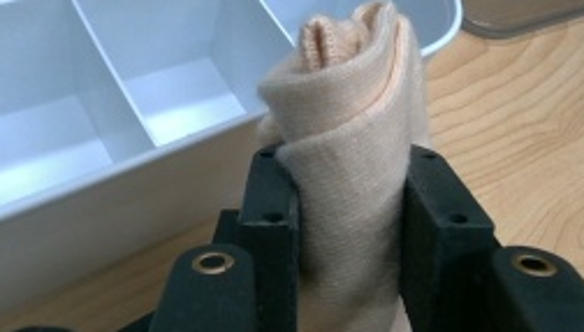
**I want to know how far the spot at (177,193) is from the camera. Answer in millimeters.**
Somewhere near 148mm.

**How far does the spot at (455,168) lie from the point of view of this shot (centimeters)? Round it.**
Estimated at 25cm.

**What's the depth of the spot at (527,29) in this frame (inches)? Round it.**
I'd say 13in.

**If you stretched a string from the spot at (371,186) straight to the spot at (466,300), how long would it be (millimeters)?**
roughly 23mm

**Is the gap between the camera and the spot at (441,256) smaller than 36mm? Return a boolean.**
false

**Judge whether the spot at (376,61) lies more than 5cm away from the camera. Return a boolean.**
true

